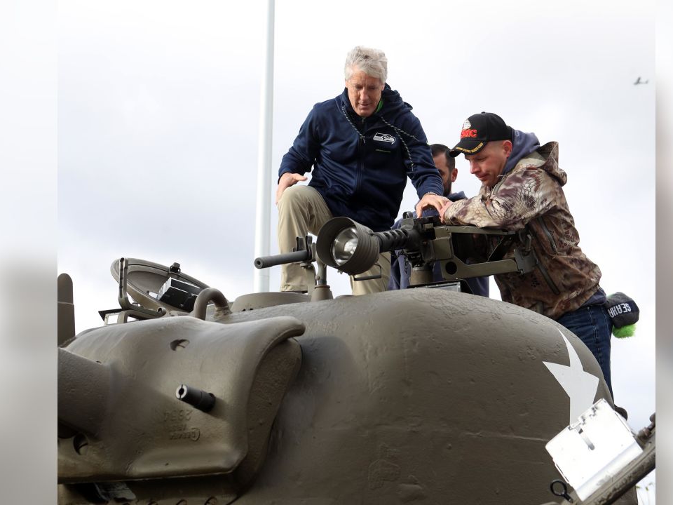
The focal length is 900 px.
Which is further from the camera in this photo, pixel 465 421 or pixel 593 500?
pixel 465 421

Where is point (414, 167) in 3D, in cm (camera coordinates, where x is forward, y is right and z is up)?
(533, 47, 50)

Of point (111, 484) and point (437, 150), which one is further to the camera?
point (437, 150)

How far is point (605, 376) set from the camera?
460 cm

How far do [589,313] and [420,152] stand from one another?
1.40 meters

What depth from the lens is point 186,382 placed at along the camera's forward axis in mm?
3234

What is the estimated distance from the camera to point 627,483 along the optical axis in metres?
2.39

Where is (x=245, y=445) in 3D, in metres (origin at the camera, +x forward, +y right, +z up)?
(3.04, -0.31, -0.65)

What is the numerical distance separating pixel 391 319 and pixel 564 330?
3.50 ft

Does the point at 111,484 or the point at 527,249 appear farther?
the point at 527,249

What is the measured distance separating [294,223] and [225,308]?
1224 mm

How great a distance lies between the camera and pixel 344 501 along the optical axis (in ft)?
9.93

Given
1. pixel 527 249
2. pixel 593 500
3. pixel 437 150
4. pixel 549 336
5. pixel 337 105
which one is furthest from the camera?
pixel 437 150

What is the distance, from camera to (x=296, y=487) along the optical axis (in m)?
3.09

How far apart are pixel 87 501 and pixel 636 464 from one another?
6.67 ft

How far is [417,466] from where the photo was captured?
3073 millimetres

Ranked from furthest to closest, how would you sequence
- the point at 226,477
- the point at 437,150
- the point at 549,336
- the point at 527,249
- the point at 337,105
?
1. the point at 437,150
2. the point at 337,105
3. the point at 527,249
4. the point at 549,336
5. the point at 226,477

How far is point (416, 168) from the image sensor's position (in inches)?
210

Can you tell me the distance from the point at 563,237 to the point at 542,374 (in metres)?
1.33

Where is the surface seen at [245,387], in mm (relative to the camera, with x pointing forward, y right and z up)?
(3088, -314, -463)

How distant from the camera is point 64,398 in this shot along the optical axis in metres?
3.14

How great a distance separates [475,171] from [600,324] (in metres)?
1.18

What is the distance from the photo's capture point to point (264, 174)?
9.13 metres
